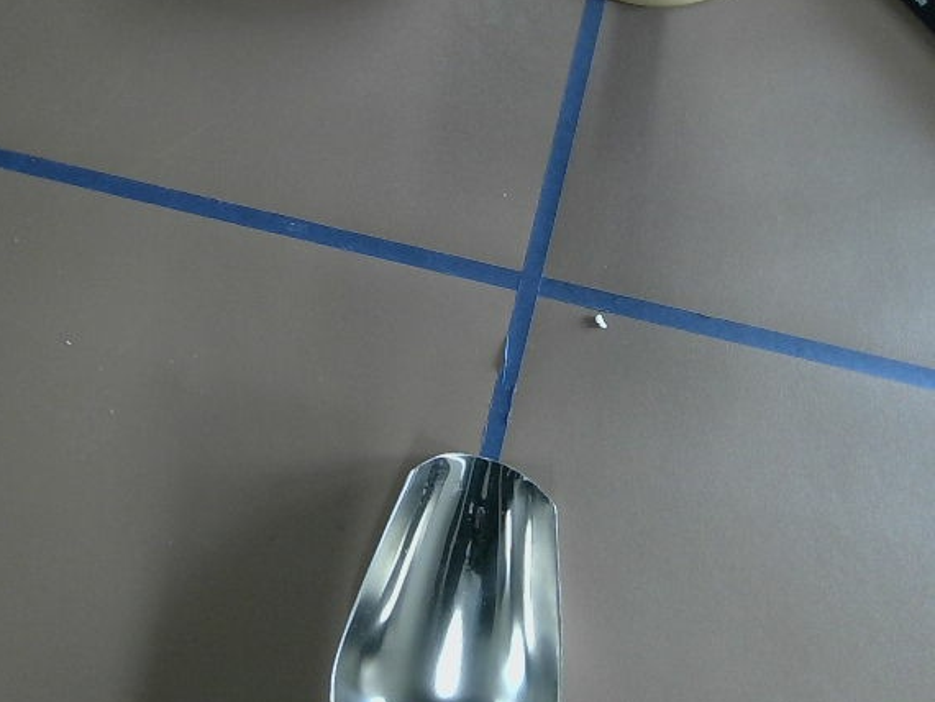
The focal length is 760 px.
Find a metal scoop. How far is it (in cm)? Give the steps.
Pixel: (451, 633)
Edge pixels: (361, 589), (558, 589)
Apparent size = 558 - 361 = 197 px
Physical size ≈ 9.0 cm
Depth = focal length · physical size / apparent size = 760 · 9.0 / 197 = 34.7 cm
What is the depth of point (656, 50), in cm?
39.4
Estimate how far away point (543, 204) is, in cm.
38.4
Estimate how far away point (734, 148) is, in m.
0.388
